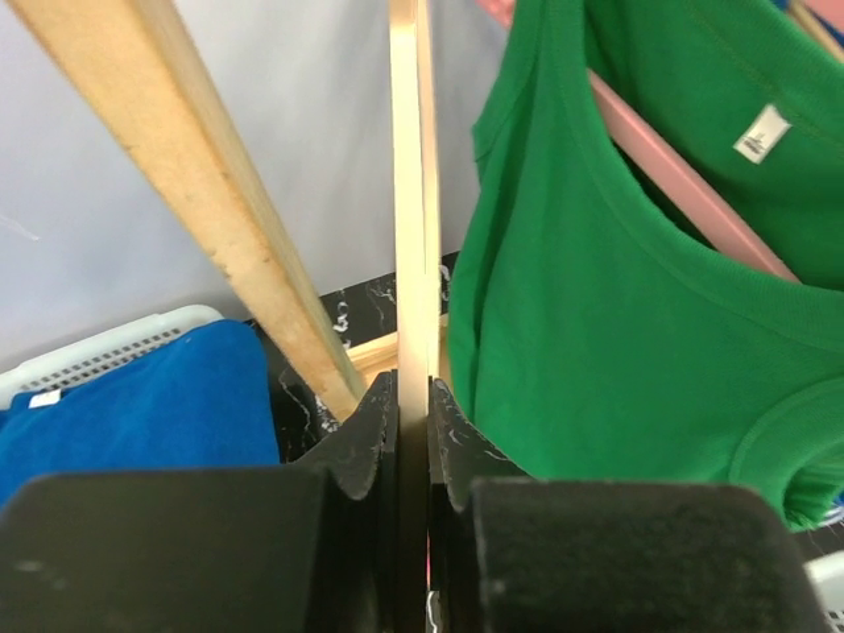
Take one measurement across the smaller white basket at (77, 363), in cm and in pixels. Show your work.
Physical size ~ 3.7 cm
Opposite edges: (100, 334), (113, 369)
Size in pixels = sqrt((113 - 100)**2 + (369 - 334)**2) = 37 px
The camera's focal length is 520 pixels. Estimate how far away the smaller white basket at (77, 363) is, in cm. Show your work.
Depth = focal length * physical size / size in pixels = 520 * 3.7 / 37 = 52.0 cm
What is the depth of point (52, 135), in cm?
34.0
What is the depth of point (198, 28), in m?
0.314
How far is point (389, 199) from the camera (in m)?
0.526
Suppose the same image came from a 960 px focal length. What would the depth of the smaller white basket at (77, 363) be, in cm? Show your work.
Depth = focal length * physical size / size in pixels = 960 * 3.7 / 37 = 96.0 cm
